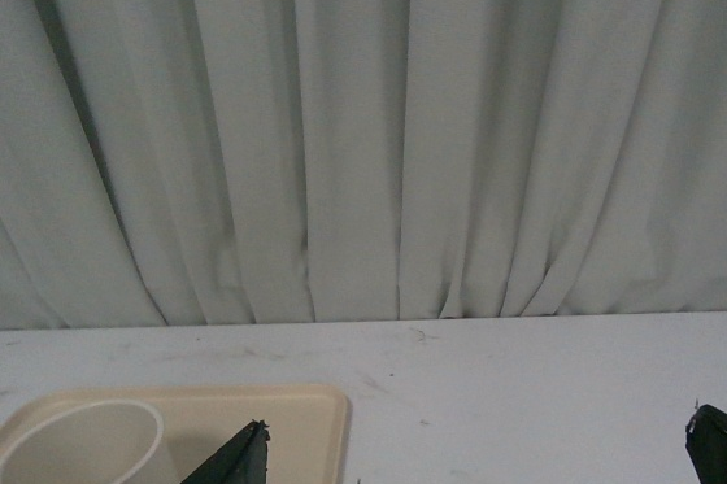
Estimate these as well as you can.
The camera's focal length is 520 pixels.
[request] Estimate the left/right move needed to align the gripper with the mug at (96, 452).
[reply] For the mug at (96, 452): 23.7 cm left.
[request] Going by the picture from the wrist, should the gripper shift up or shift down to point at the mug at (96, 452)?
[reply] The gripper should go down.
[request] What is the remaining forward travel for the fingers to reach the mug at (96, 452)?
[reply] Still 18.9 cm.
